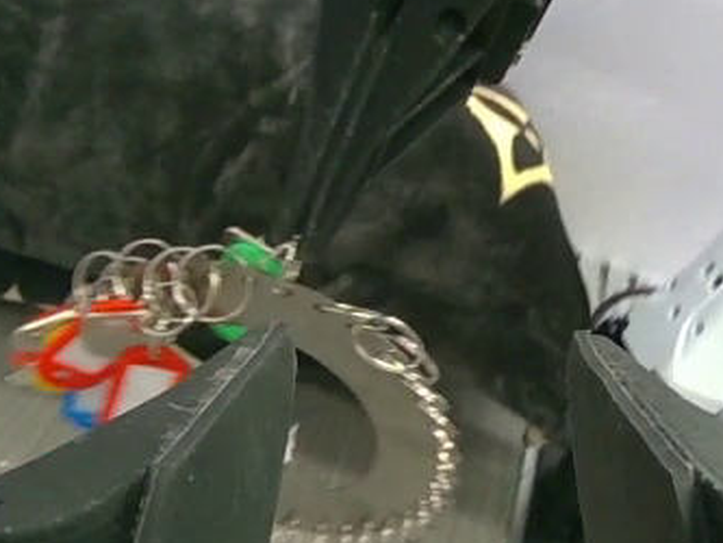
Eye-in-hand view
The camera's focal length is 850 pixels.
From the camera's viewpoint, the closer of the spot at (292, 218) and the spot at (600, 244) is the spot at (292, 218).
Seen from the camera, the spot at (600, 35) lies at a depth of 70.0 cm.
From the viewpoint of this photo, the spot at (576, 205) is 79.5 cm away.
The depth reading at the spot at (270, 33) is 52.3 cm.
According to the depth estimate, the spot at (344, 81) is 21.9 cm from the camera.
